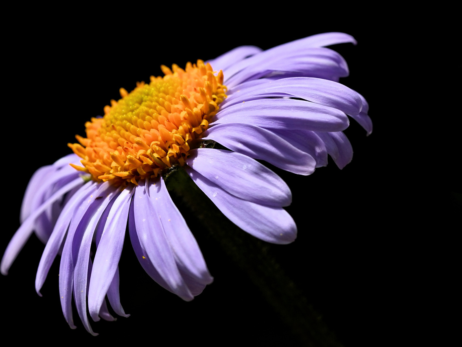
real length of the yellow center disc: 2.0 cm.
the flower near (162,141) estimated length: 4.5 cm.
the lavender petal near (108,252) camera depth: 6.2 cm.
